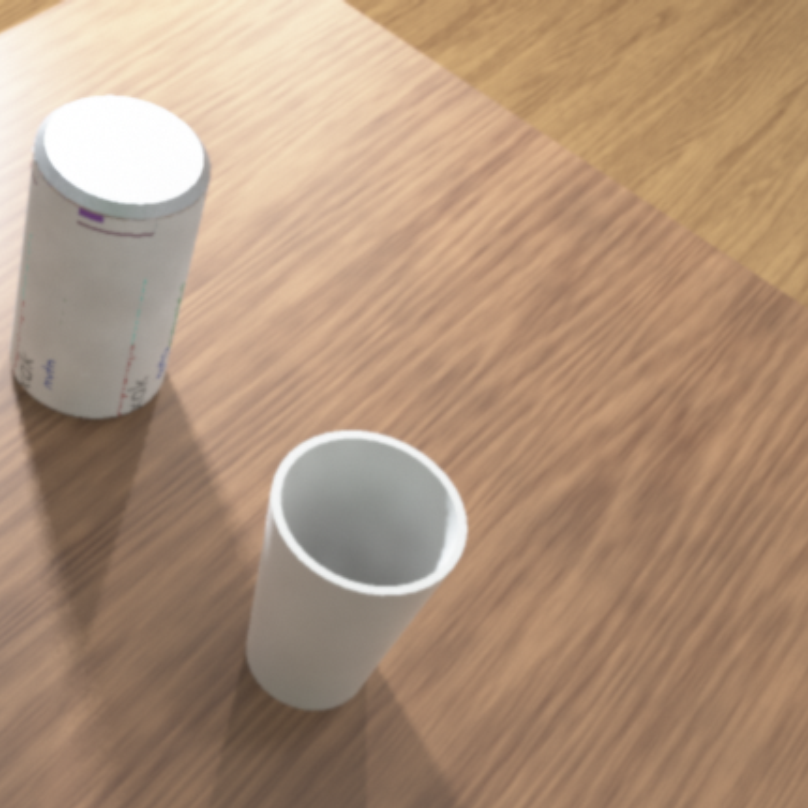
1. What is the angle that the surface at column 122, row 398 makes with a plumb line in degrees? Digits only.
0
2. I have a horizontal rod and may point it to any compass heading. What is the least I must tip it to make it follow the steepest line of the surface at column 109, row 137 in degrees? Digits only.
0
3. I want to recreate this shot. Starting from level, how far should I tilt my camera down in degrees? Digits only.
46
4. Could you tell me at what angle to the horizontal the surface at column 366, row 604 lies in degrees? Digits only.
84
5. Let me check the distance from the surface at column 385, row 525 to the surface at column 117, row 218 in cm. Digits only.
15
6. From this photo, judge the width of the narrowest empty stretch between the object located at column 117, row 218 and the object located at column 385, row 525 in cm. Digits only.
10
